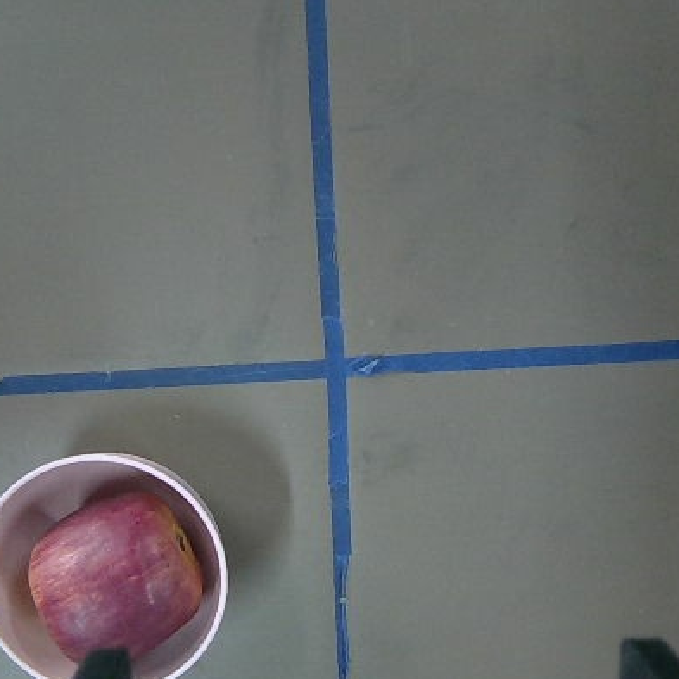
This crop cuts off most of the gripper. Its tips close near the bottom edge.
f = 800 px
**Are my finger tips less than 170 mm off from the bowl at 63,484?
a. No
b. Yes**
a.

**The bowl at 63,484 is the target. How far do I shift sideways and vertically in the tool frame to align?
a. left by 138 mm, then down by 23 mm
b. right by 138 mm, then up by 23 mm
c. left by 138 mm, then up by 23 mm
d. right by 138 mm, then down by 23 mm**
a.

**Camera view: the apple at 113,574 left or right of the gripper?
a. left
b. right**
a.

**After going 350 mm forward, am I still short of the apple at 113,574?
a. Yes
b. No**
b.

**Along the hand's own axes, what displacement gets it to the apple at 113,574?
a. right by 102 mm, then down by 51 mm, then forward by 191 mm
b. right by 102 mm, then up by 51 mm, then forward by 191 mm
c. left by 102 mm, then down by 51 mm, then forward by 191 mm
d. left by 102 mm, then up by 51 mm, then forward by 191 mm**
c.

